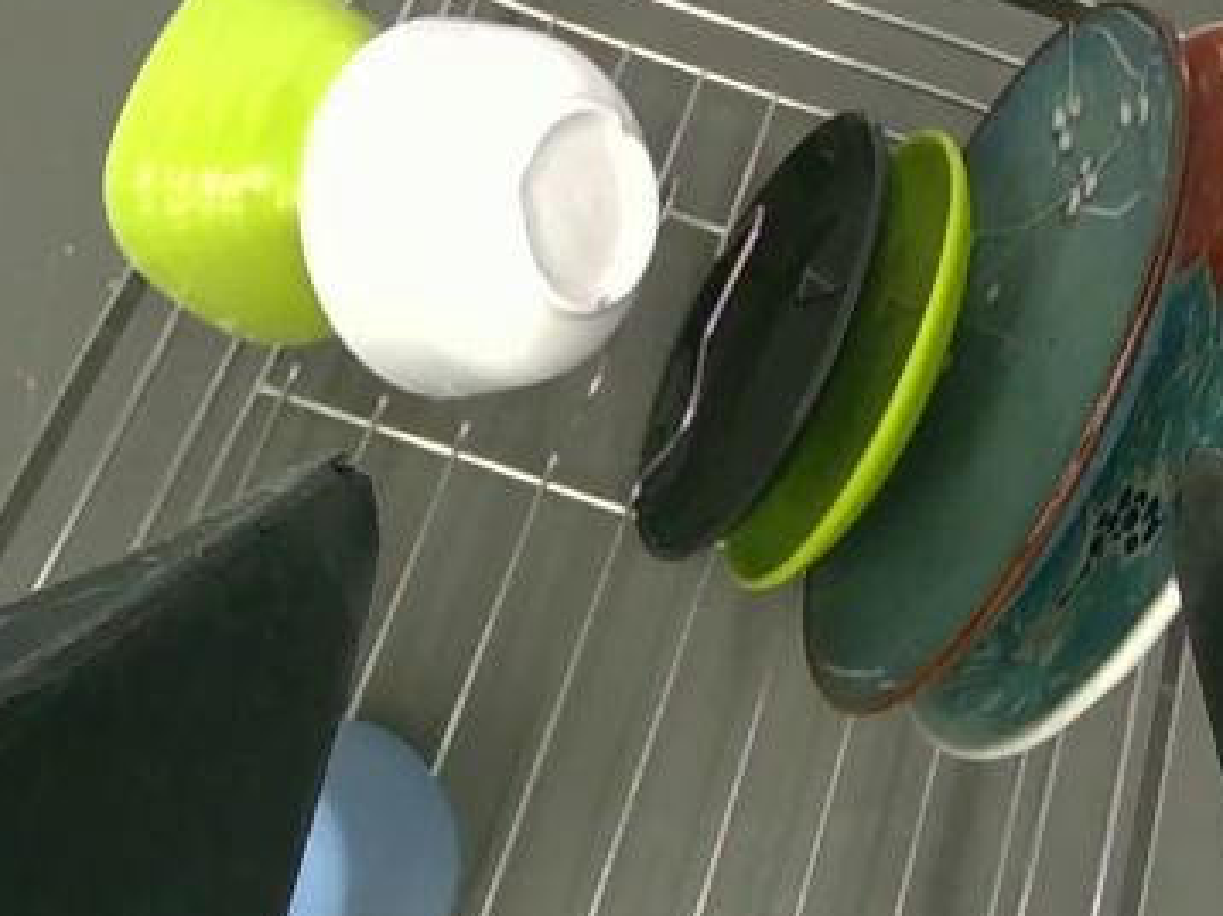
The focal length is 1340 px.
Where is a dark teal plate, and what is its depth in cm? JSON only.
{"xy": [1074, 155], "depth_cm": 40.0}
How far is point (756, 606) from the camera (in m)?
0.46
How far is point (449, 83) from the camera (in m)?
0.35
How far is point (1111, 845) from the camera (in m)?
0.44
